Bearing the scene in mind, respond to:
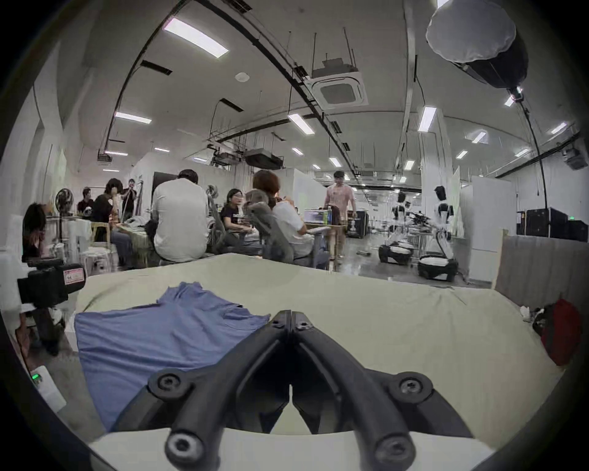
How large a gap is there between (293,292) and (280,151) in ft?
25.105

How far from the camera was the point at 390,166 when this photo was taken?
22.933 ft

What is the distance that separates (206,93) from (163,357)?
633.0 cm

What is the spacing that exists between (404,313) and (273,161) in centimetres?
723.9

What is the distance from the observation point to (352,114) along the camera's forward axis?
4977 millimetres

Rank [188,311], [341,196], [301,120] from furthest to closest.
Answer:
[301,120] > [341,196] > [188,311]

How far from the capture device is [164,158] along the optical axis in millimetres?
5068

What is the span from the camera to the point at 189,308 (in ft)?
1.577

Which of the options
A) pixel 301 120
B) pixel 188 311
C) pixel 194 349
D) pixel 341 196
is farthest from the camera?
pixel 301 120

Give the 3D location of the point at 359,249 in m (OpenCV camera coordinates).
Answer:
(1.878, 0.394, 4.793)

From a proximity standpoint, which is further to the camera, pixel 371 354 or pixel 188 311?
pixel 188 311

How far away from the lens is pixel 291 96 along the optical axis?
3958mm

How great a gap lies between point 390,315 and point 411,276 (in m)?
2.562

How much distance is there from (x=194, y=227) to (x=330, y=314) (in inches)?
44.05

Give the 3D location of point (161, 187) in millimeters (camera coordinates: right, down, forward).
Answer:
(-1024, -374, 1058)

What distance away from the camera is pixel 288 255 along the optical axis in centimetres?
137.9

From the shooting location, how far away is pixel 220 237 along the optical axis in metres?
1.838

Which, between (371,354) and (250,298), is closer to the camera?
(371,354)

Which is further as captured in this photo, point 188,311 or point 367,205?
point 367,205

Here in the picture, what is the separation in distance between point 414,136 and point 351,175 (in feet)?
11.422

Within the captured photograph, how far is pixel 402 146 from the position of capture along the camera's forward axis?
5.404 meters

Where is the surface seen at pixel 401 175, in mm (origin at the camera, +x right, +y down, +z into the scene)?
(4442, -2514, 6153)

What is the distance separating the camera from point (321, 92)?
256.2 centimetres
